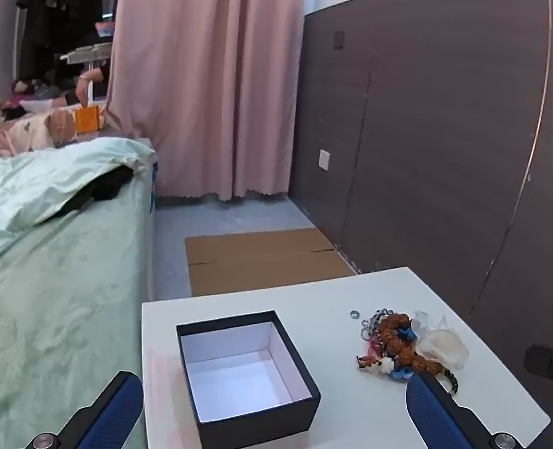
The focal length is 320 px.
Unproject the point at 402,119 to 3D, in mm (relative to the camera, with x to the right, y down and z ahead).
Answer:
(432, -380, 1007)

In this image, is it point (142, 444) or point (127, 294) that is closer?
point (142, 444)

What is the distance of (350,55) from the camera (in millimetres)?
1252

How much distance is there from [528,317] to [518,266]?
5.11 inches

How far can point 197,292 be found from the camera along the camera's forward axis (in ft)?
3.719

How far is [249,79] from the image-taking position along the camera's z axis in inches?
61.75

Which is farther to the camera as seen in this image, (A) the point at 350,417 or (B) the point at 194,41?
(B) the point at 194,41

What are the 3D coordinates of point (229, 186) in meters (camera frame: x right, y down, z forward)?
(-0.264, -0.218, 1.772)

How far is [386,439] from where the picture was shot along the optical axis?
24.1 centimetres

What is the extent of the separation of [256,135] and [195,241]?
0.701m

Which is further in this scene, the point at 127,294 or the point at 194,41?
the point at 194,41

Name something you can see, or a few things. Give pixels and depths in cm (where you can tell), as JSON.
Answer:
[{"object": "black open box", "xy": [250, 382], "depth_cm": 29.8}, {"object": "small ring", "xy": [355, 313]}, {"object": "dark panelled wall", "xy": [476, 156], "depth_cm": 72.9}]

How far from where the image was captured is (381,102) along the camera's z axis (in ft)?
3.620

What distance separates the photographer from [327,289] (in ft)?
1.524

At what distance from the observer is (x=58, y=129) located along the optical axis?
139.2 centimetres

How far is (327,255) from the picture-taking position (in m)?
1.441

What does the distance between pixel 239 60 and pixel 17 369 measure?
5.423 feet

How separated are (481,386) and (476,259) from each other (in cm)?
54.3
